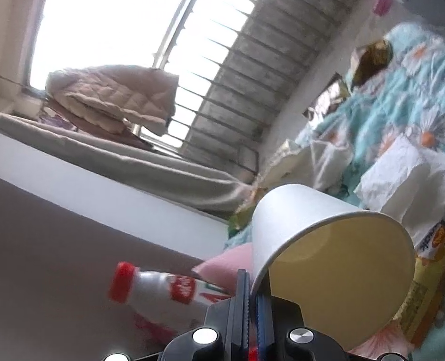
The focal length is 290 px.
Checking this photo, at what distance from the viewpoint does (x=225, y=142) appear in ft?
8.56

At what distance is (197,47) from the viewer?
212.2 centimetres

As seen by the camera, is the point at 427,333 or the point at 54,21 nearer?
the point at 427,333

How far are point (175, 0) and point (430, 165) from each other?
2.30 meters

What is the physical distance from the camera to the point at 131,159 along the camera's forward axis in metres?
1.50

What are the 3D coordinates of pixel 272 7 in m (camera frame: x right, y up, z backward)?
(0.333, 1.318, -1.888)

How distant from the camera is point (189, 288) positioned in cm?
27.5

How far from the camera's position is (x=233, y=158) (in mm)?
2708

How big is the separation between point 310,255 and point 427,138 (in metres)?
0.14

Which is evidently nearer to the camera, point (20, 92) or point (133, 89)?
point (133, 89)

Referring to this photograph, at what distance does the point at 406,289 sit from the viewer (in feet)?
0.39

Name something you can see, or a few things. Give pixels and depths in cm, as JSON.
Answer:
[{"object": "tissue roll", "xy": [428, 186], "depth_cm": 15.9}, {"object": "yellow packet", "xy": [433, 276], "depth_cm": 14.0}, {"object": "white paper cup", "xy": [324, 257], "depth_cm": 16.0}]

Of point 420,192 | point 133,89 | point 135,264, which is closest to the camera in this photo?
point 420,192

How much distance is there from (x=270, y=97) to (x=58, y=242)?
1895 mm

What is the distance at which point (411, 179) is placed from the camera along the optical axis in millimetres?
163

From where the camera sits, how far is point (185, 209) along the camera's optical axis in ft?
4.96

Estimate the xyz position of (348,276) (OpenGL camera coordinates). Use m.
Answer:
(0.071, -0.054, -0.146)

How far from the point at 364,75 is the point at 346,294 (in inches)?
11.72
